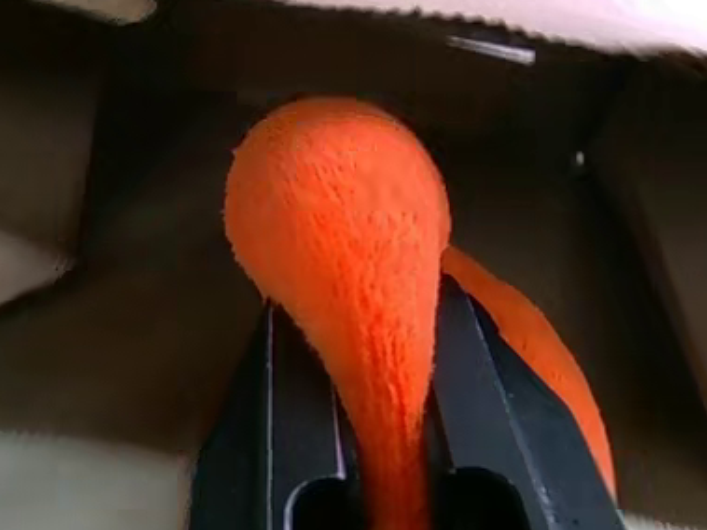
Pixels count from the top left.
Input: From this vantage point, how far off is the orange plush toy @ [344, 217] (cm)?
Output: 6.9cm.
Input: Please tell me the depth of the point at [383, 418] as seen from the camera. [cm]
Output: 6.3cm.
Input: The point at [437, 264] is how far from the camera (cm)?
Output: 7.4cm.
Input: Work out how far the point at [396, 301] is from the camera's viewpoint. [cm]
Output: 6.6cm.
